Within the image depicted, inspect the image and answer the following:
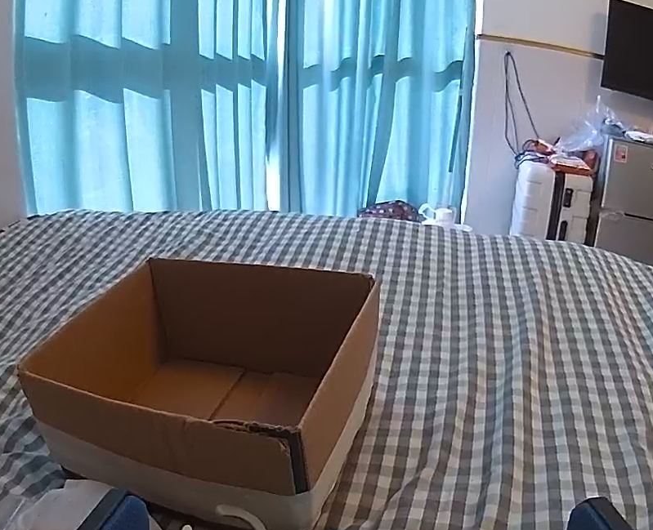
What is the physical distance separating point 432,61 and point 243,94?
2.977 feet

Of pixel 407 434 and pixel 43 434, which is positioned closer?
pixel 43 434

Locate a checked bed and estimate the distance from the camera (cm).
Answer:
(606, 416), 36.6 cm

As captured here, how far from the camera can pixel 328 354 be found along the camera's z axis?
43.6 centimetres

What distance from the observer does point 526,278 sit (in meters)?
0.59

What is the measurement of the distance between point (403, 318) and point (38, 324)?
1.412ft

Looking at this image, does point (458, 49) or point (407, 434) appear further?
point (458, 49)

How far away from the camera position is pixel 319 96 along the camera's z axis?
240.3cm

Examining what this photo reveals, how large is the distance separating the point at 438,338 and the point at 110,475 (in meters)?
0.34

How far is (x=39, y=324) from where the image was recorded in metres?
0.53

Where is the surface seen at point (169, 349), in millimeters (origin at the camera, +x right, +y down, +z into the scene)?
(-159, 82, 488)

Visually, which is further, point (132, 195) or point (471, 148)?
point (471, 148)

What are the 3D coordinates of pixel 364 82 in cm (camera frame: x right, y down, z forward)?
(17.1, -90.7, 236.6)

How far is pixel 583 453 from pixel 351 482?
181mm

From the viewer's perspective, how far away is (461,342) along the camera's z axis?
0.50 m

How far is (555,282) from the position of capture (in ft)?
1.91

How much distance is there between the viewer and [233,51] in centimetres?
189.2

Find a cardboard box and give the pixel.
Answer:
[206, 375]

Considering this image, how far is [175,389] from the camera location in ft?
1.44
